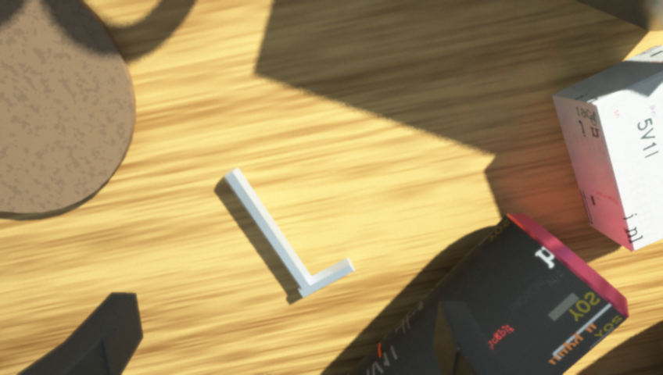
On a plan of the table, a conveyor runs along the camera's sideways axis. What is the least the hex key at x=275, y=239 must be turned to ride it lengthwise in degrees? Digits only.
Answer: 61
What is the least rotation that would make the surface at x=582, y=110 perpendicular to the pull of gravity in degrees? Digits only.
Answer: 90
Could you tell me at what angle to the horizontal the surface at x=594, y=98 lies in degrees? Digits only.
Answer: 89
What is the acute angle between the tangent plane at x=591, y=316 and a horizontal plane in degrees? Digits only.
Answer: 3
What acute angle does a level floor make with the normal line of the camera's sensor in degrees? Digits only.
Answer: 71
